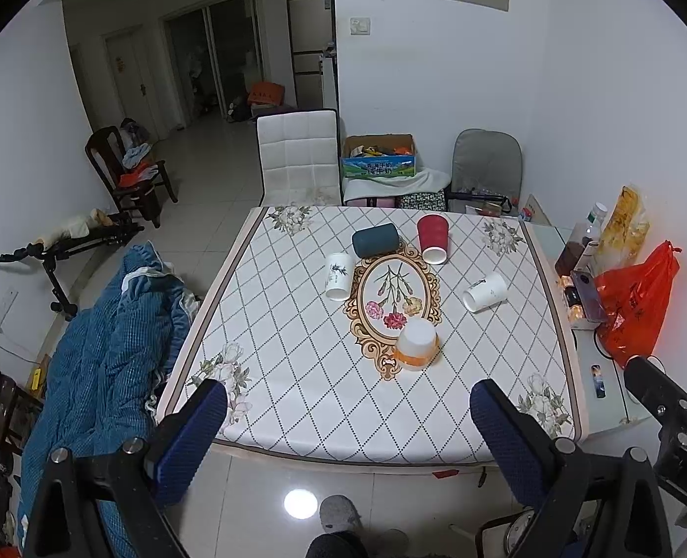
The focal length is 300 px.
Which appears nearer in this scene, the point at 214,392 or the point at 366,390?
the point at 214,392

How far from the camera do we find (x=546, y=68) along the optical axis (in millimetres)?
895

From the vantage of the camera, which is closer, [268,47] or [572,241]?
[572,241]

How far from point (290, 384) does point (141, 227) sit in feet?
7.748

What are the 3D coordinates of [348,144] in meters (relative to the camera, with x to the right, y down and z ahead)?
(0.023, -0.695, 1.457)

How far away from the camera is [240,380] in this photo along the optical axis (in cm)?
54.2

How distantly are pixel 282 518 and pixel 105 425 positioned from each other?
758 mm

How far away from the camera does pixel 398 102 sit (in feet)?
4.212

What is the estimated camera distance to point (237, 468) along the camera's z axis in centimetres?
100.0

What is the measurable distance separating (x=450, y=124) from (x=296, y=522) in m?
1.892

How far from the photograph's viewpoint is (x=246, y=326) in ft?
2.061

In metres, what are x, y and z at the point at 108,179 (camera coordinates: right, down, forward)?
(-1.965, -0.863, 1.871)

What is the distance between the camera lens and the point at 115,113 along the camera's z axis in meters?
2.576

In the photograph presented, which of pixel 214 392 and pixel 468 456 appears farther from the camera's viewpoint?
pixel 468 456

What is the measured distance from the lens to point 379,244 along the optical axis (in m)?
0.723

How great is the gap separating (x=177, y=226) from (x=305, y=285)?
1.931 m

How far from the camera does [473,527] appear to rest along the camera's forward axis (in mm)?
783
